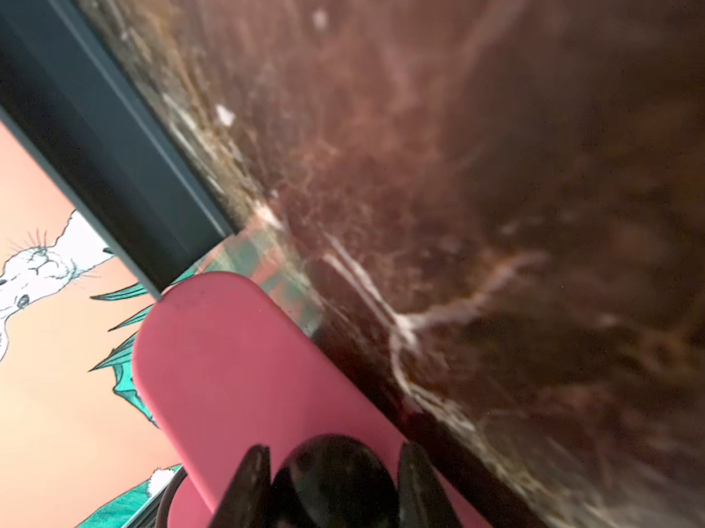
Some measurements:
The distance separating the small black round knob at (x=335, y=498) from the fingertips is 1.8 cm.
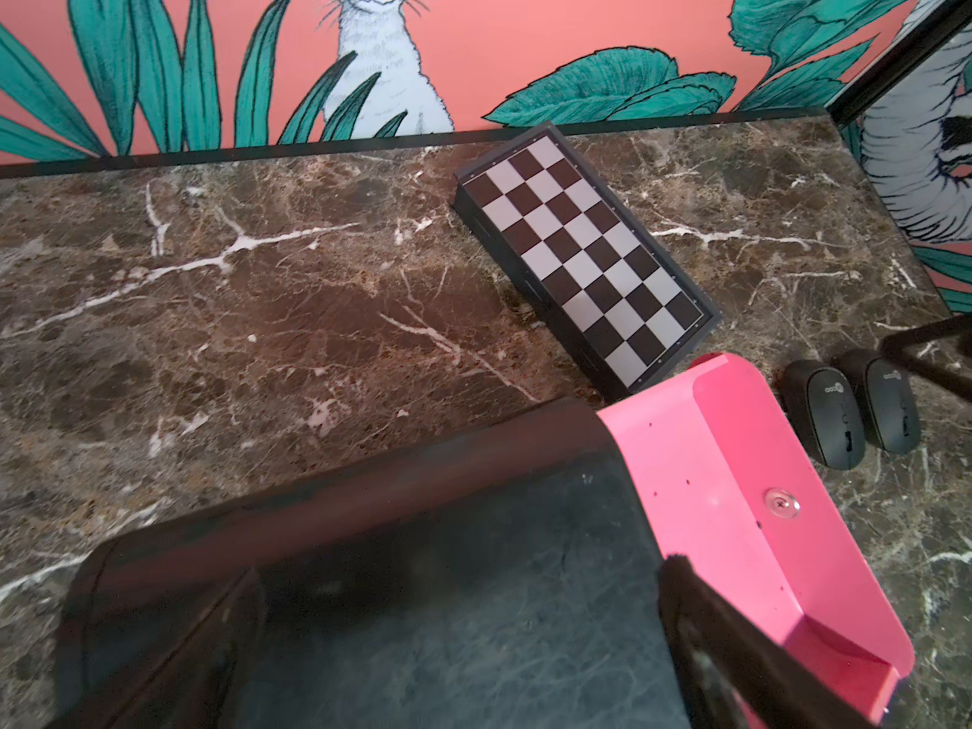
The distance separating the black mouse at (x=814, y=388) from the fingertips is 43.3 cm.
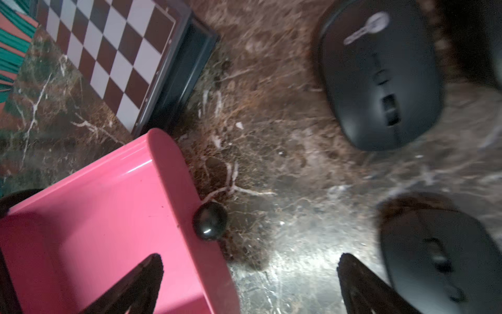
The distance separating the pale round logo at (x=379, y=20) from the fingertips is 14.2 cm.
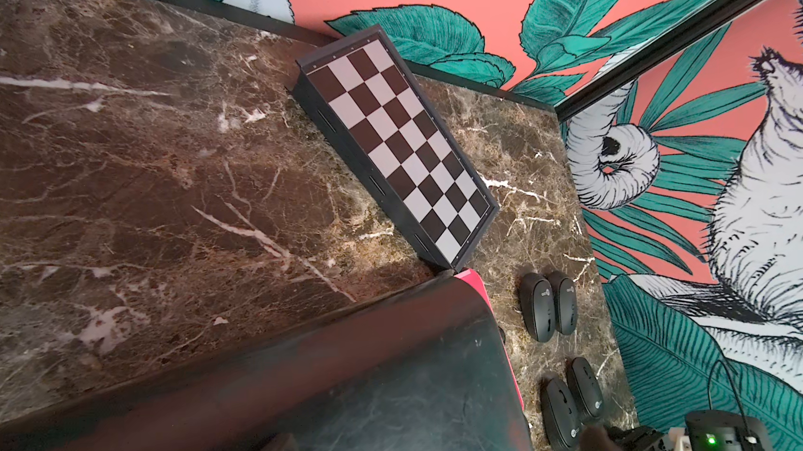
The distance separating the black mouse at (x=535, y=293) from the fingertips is 38.4 cm.
